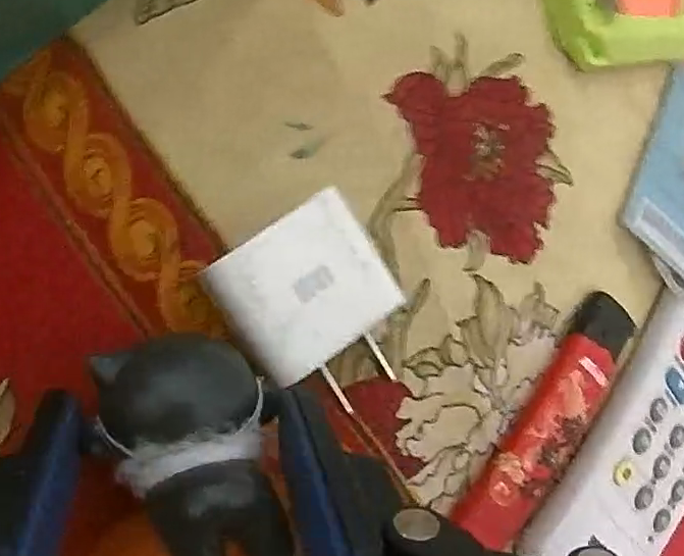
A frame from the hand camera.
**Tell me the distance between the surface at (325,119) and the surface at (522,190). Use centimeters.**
6.3 centimeters

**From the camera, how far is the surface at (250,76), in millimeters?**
153 millimeters

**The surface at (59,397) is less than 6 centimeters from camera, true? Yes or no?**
no

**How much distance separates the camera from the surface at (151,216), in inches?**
5.6 inches

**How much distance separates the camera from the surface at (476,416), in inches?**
6.7 inches

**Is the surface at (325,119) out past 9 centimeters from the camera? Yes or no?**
yes

